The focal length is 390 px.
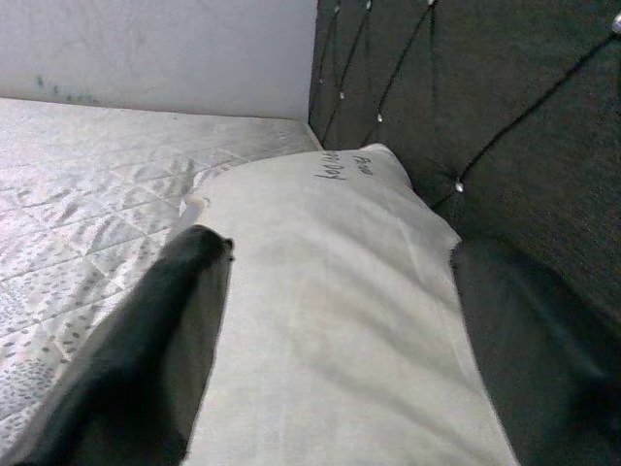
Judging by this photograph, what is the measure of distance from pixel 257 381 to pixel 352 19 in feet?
2.698

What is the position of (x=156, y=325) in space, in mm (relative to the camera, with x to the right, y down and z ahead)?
(-25, 15, 63)

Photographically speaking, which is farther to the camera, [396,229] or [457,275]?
[396,229]

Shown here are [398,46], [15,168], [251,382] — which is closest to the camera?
[251,382]

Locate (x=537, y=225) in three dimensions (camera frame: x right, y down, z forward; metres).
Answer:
(0.181, -0.002, 0.318)

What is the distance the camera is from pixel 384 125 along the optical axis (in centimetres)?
64.7

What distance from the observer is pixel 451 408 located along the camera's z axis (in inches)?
7.29

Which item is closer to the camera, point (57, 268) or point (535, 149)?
point (535, 149)

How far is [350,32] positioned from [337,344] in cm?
79.4

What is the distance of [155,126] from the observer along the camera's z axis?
44.13 inches

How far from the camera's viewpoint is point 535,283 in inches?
2.86

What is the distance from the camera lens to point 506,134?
35.6 cm

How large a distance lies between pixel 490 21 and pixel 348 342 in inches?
13.78

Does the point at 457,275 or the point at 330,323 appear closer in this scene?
the point at 457,275

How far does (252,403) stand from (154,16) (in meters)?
1.304

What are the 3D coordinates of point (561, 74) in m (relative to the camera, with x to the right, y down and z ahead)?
(0.189, -0.117, 0.300)

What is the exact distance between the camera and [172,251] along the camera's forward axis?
82 mm

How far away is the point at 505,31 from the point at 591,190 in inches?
7.23

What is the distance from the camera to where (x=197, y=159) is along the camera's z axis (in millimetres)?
927

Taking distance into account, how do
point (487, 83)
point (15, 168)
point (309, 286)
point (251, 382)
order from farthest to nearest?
point (15, 168), point (487, 83), point (309, 286), point (251, 382)

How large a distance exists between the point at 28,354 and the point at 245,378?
1.016 feet

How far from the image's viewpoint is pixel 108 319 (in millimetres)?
63

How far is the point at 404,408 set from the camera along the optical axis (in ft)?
0.612
